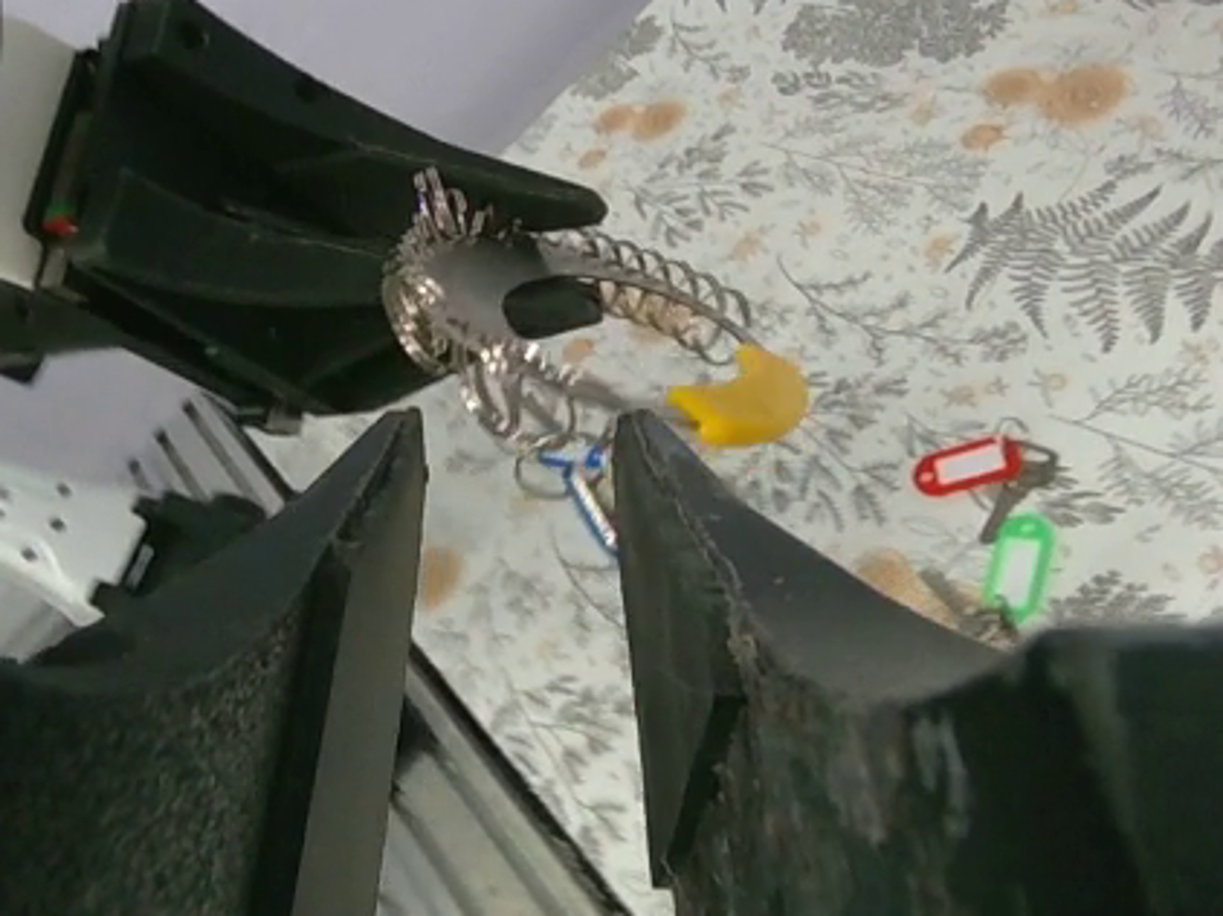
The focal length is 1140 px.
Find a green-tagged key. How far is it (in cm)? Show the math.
Location: (1027, 540)
Endpoints: (1007, 614), (1036, 513)
Apparent size = √((1036 − 1007)² + (614 − 513)²) = 105 px
Physical size ≈ 4.6 cm
Distance from the camera = focal length × physical size / apparent size = 1140 × 4.6 / 105 = 49.9 cm
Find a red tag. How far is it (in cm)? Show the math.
Location: (983, 462)
Endpoints: (913, 480), (1017, 454)
Apparent size = √((1017 − 913)² + (480 − 454)²) = 107 px
Physical size ≈ 4.7 cm
Distance from the camera = focal length × physical size / apparent size = 1140 × 4.7 / 107 = 50.1 cm
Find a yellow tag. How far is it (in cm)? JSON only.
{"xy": [752, 410], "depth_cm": 23.5}
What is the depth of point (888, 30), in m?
0.733
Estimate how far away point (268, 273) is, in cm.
25.7
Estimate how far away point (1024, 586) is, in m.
0.471
